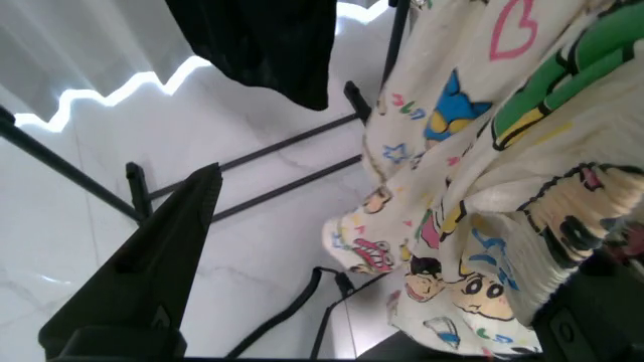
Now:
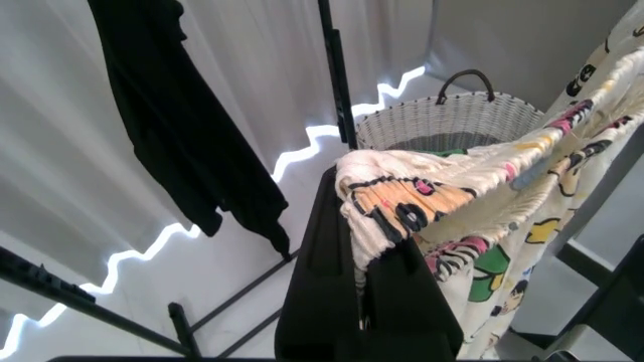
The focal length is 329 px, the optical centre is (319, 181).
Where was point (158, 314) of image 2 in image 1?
[114, 171]
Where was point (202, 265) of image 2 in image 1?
[174, 129]
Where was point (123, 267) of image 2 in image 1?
[77, 108]
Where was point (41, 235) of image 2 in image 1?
out of view
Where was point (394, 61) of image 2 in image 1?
out of view
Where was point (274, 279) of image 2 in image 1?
[255, 163]
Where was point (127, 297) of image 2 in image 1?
[78, 143]
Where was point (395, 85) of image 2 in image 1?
out of view
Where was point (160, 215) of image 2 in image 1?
[132, 56]
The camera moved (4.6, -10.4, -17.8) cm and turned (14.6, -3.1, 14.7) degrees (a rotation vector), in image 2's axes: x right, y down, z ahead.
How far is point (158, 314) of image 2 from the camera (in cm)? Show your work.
Match in image 1: (114, 171)
Lens distortion: small
Corrected for the turn = (114, 171) rotated by (-14.6, 3.1, -14.7) degrees = (144, 306)
Disparity in x = 144 − 158 = -14 px
Pixels from centre = 144 − 319 = -175 px
Depth = (focal length × move right − pixels from centre × move ahead) / disparity = (329 × 4.6 − (-175) × (-17.8)) / (-14) = (1513.4 − 3115) / (-14) = -1601.6 / (-14) = 114.4 cm
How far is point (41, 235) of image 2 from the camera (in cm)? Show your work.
Match in image 1: out of view, so can't triangulate
Depth ≈ 107.5 cm
